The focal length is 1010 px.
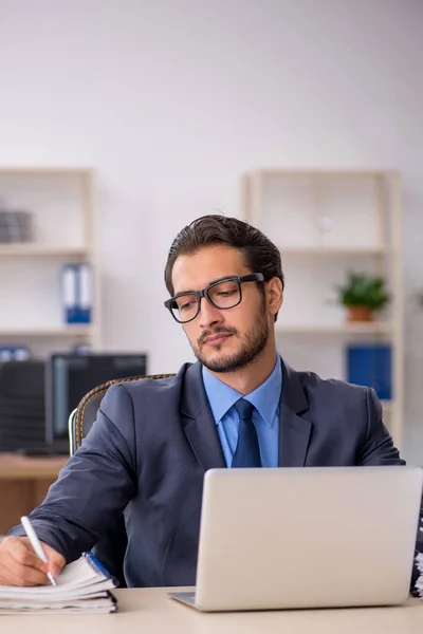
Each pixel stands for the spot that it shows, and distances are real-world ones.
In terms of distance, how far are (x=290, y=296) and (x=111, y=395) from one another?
162 inches

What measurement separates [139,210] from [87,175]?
406 millimetres

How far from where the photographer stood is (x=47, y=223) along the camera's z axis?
19.3ft

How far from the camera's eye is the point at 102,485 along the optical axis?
1.81 m

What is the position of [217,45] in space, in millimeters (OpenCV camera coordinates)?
(35, -1623, 6031)

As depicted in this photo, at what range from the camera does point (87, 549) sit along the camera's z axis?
175 centimetres

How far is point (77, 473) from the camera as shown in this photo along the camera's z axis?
181 cm

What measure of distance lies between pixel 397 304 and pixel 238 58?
69.2 inches

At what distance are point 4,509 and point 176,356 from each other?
2.09 meters

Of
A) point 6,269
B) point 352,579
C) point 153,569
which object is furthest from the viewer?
point 6,269

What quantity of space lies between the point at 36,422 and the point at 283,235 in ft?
7.41

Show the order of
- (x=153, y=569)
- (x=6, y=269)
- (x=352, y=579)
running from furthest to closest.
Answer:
1. (x=6, y=269)
2. (x=153, y=569)
3. (x=352, y=579)

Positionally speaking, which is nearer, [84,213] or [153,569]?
[153,569]

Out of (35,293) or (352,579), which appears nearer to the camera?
(352,579)

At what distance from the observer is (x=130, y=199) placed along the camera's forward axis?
234 inches

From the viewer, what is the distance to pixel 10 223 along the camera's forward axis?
5609 millimetres

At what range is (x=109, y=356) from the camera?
3930 millimetres

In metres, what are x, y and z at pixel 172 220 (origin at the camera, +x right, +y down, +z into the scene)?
(-0.23, -0.57, 5.96)

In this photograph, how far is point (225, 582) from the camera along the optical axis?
1383 millimetres

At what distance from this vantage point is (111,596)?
1.44 m

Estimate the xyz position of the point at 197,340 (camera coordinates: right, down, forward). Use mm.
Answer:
(-27, 45, 1900)

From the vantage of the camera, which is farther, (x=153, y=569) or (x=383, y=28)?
(x=383, y=28)

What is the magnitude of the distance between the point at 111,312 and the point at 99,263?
327mm
